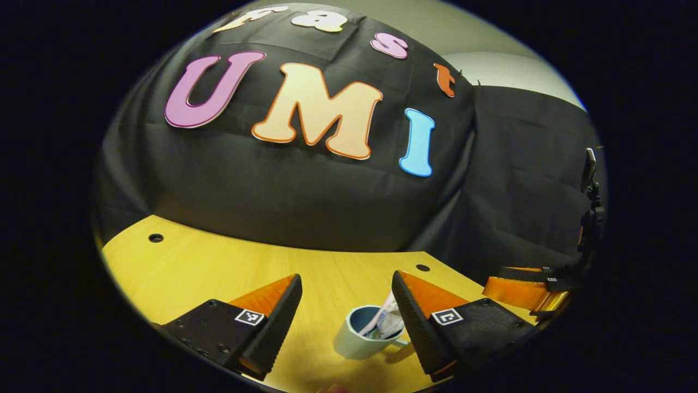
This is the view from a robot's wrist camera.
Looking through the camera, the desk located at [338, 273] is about 0.437 m away.
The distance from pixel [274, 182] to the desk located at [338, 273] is 0.332 m.
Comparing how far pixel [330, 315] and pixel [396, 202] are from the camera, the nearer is pixel [330, 315].
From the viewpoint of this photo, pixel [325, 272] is 0.428 m away.
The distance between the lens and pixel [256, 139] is 0.388 m.
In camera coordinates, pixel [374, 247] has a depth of 0.624 m.
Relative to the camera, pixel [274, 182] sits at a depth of 0.440 m.
